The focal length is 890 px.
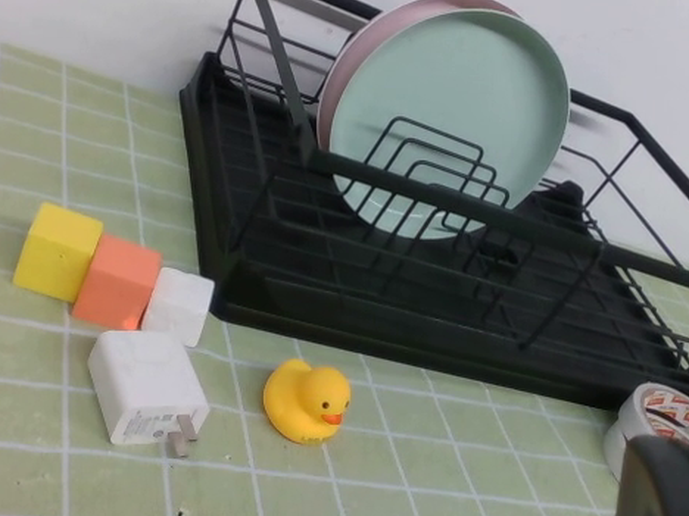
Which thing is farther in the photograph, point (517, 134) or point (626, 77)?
point (626, 77)

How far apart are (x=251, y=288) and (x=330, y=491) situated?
0.14 metres

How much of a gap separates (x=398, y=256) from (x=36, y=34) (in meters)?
0.34

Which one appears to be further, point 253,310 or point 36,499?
point 253,310

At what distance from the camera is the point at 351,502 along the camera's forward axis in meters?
0.48

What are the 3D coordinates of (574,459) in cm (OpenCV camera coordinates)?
(15.7, 13.7, 60.5)

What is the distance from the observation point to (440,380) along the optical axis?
0.61 m

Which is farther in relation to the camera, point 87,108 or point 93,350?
point 87,108

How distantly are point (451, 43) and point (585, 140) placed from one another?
0.28 metres

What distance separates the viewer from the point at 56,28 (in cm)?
71.4

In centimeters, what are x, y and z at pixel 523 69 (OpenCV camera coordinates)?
(13.9, -14.6, 69.7)

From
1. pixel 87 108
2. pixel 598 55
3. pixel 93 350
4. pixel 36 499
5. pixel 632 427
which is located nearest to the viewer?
pixel 36 499

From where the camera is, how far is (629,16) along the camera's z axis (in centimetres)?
82.1

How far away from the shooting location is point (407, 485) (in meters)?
0.51

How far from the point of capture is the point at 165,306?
49.8cm

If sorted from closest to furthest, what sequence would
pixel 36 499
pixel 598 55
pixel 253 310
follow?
pixel 36 499, pixel 253 310, pixel 598 55

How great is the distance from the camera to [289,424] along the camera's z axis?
485mm

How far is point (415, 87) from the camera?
0.69 meters

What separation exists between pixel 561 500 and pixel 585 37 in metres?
0.45

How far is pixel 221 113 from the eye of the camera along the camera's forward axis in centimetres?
72.6

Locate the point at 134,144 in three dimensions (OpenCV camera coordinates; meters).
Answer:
(-0.158, -0.086, 0.675)

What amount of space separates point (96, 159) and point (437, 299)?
269 mm

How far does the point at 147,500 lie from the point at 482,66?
1.398 ft
